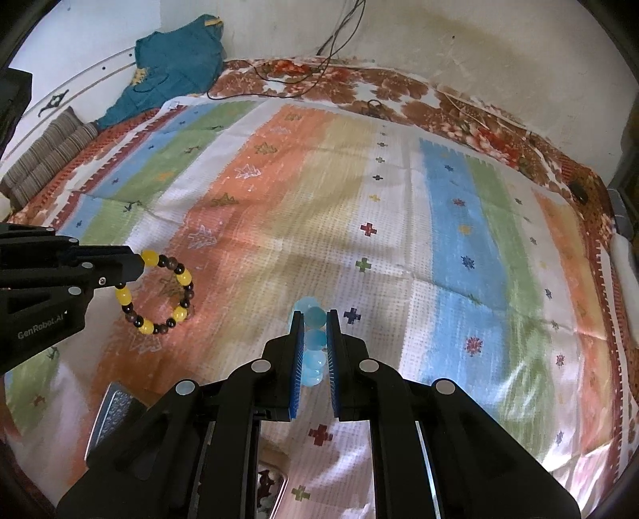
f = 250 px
How far off is the spot at pixel (155, 254) from the spot at pixel (247, 103)?
A: 52.5 cm B: 24.9 cm
A
Can you tell how far the spot at pixel (233, 294) is from the camera?
A: 23.8 cm B: 51.6 cm
A
I'd like to know how much farther the spot at pixel (199, 306) is than the spot at pixel (155, 254) from where the camera is.
A: 2.3 cm B: 1.2 cm C: 4.2 cm D: 8.0 cm
D
Report the depth value at the spot at pixel (159, 231).
A: 14.3 cm B: 4.0 cm C: 27.0 cm D: 7.5 cm
C
From this vantage point, how far off is the spot at pixel (122, 181)?
A: 32.8 cm B: 22.7 cm
A
